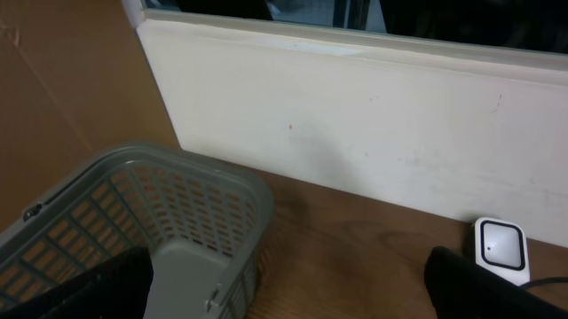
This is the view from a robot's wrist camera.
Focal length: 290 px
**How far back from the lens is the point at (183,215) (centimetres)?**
Approximately 54.3 centimetres.

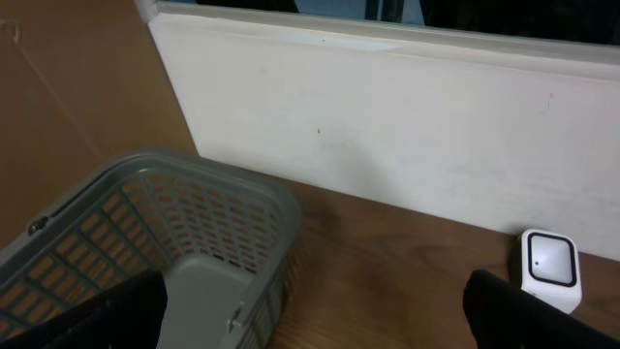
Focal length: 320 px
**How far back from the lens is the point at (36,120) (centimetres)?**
Approximately 46.4 centimetres.

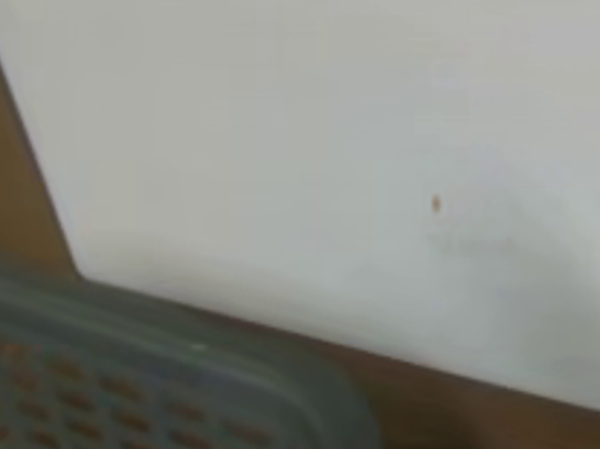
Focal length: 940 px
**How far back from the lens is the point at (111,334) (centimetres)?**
Approximately 45.2 centimetres.

